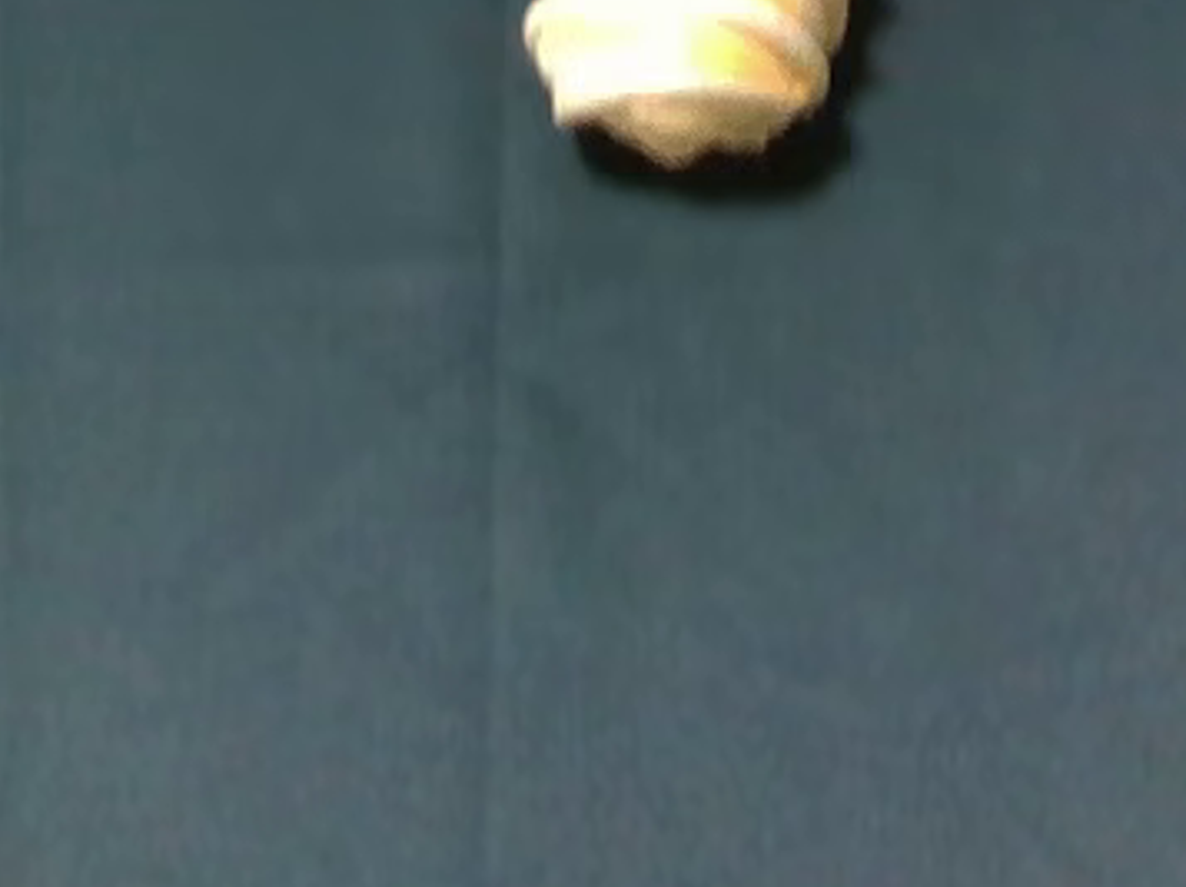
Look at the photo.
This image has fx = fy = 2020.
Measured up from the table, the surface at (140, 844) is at 0.0 in.
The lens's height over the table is 13.8 in.
